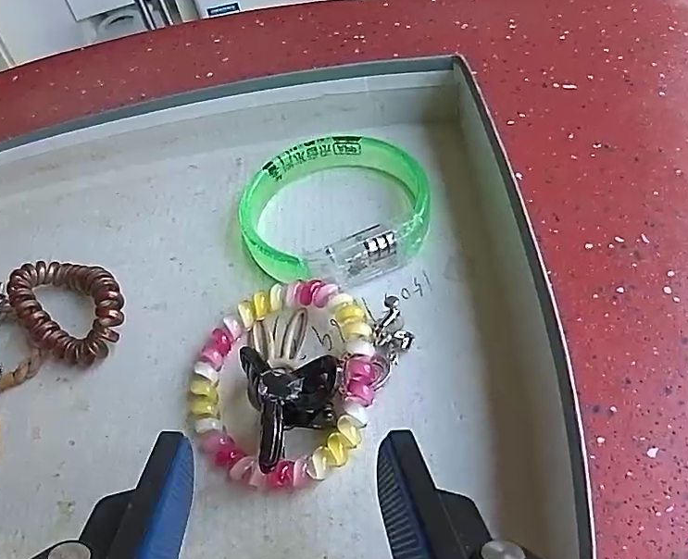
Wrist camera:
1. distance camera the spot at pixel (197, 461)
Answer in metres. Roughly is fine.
Approximately 0.18 m.
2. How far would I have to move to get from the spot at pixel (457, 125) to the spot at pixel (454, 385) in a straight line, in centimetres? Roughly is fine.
About 13 cm, straight-line.
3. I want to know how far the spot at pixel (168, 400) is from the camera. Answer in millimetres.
It's roughly 191 mm from the lens.
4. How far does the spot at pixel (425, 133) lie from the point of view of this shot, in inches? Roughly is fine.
Estimated at 10 in.
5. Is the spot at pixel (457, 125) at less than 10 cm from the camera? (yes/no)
No
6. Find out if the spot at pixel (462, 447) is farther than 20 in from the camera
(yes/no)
No
